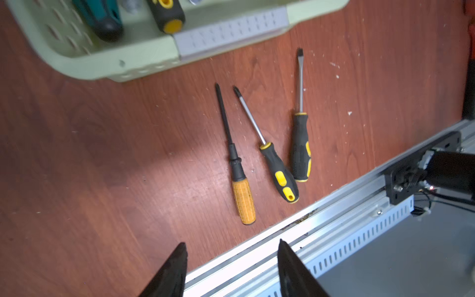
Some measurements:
Query: State whether the black-and-yellow rubber-handled screwdriver seen at 284,181 appears left or right of the gripper.
Result: Right.
Query: For alignment with the pale green perforated plastic bin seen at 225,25, how much vertical motion in the tool frame does the gripper need?
Result: 10.6 centimeters up.
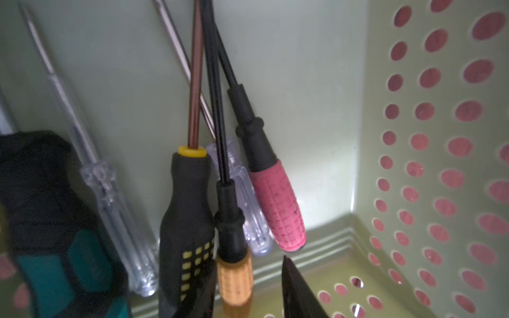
Query: State whether the black-and-yellow rubber-handled screwdriver seen at 186,245 appears left or right of the gripper.
Result: Left.
Query: For alignment with the black-and-yellow rubber-handled screwdriver seen at 186,245, how much vertical motion in the tool frame does the gripper need?
Result: 1.8 centimeters up.
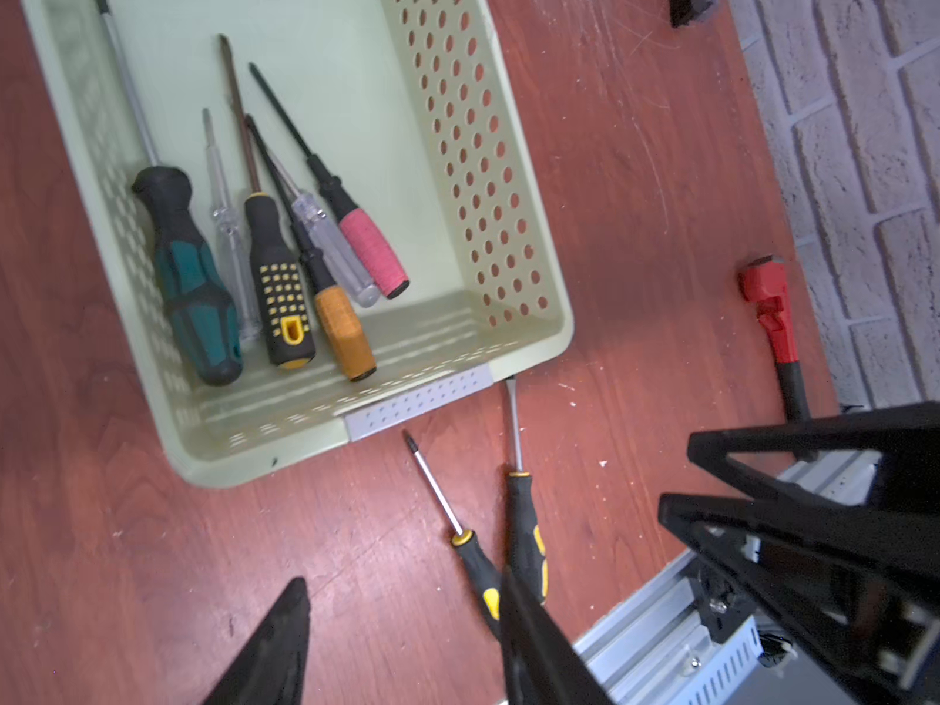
Query: State whether the pale green perforated plastic bin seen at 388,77 appears left or right of the gripper.
Result: Left.
Query: For alignment with the black-and-yellow rubber-handled screwdriver seen at 285,331, how much vertical motion in the tool frame does the gripper need?
Result: 0.2 centimeters up.
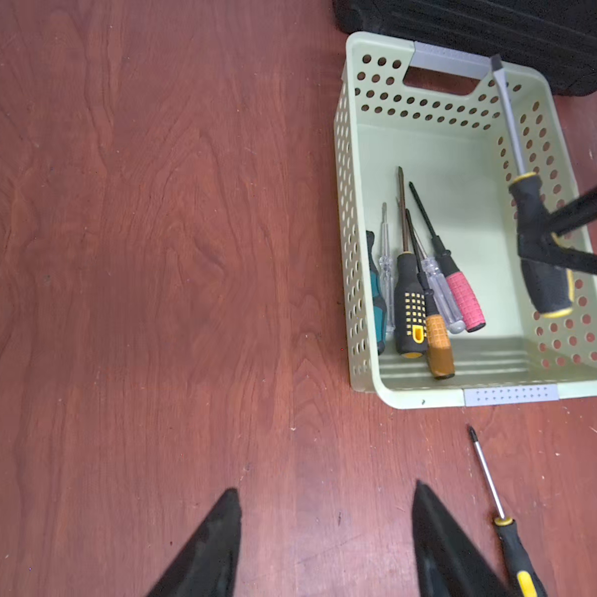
Query: State whether the black-and-yellow rubber-handled screwdriver seen at 518,562 appears left or right of the gripper.
Result: Right.
Query: For alignment with the black-and-yellow rubber-handled screwdriver seen at 518,562, how much vertical motion in the tool frame does the gripper need?
Result: 21.3 centimeters down.
